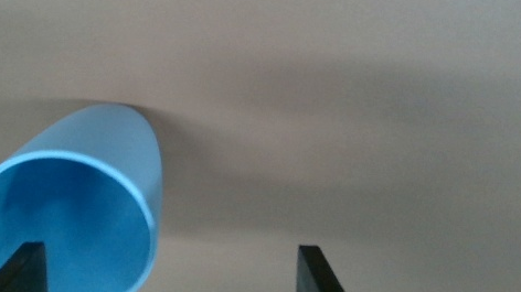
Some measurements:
<question>Teleop check — nudging the hand 5 cm forward, would it still be short of the blue cup? Return JSON.</question>
<answer>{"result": true}</answer>
<question>The blue cup is on the left or the right of the end effector? Return JSON.</question>
<answer>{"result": "left"}</answer>
